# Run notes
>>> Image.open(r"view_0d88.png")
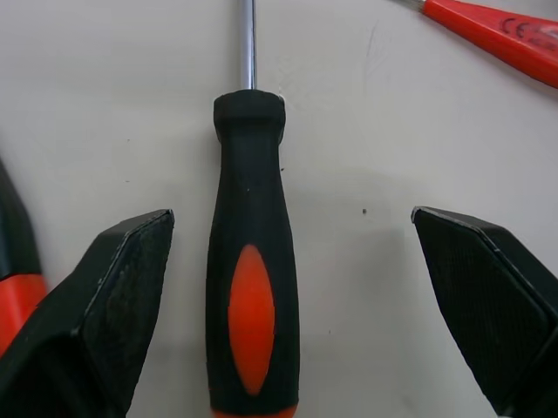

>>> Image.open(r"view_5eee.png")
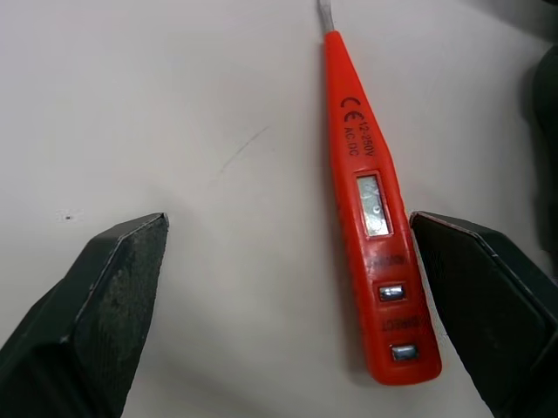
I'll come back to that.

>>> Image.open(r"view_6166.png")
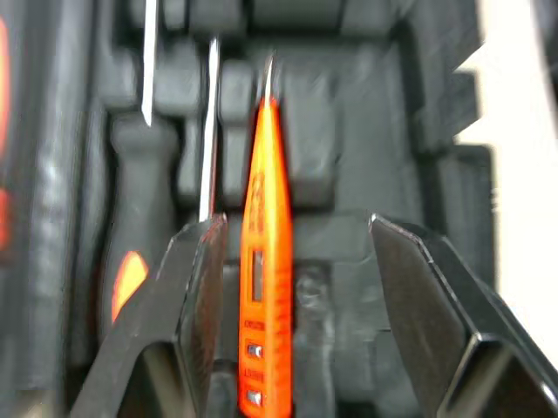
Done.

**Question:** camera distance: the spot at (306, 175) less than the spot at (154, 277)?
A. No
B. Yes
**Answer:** A

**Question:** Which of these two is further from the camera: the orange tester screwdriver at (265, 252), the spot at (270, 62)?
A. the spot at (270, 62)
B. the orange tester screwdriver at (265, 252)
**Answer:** A

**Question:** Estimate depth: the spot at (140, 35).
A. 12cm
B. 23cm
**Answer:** A

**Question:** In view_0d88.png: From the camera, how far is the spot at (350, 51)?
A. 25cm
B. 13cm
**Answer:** B

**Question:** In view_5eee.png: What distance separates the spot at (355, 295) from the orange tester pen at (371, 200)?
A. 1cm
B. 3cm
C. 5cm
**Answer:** B

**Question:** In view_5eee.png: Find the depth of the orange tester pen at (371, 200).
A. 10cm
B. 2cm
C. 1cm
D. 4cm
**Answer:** A

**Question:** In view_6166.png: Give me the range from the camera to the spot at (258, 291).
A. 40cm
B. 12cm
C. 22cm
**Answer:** B

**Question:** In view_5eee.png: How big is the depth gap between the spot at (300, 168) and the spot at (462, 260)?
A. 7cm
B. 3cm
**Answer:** B

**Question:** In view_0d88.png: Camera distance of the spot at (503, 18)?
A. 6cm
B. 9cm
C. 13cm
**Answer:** C

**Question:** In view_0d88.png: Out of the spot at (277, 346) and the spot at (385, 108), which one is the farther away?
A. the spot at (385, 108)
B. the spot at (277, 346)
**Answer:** A

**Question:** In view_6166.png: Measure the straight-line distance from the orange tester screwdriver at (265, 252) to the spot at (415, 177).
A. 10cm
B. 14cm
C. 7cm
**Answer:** C

